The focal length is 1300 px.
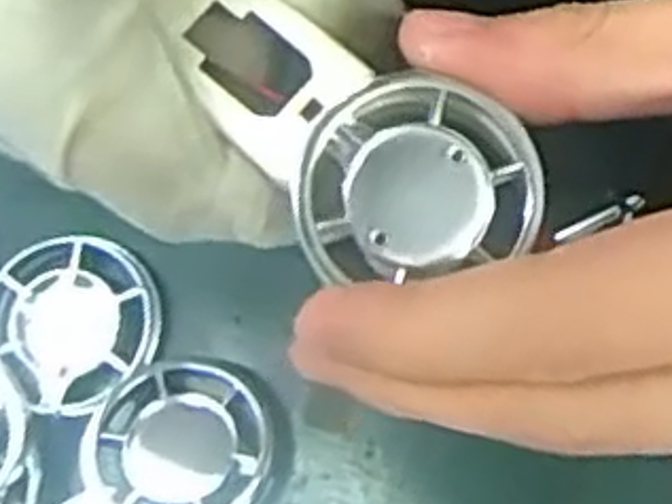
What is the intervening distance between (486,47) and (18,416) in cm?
14.3

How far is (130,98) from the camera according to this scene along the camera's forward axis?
0.199 meters

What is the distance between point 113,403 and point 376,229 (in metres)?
0.107

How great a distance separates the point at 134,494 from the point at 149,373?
25 mm

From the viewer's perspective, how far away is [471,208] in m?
0.204

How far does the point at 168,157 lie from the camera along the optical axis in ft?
0.669

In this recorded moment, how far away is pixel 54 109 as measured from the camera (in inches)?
7.69

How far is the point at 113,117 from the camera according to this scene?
19.9 centimetres

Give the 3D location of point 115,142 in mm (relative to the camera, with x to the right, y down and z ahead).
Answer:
(-32, -16, 200)

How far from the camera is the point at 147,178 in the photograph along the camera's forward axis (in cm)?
20.4

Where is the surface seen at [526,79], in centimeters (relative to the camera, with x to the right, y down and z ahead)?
(2.9, -2.7, 19.9)

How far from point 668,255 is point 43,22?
0.308 feet

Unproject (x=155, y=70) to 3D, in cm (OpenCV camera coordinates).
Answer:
(-2.7, -2.7, 20.1)

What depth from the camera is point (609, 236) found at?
178 mm

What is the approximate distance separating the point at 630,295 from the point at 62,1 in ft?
0.297

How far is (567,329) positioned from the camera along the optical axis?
0.175 meters

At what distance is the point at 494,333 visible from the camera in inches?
7.09
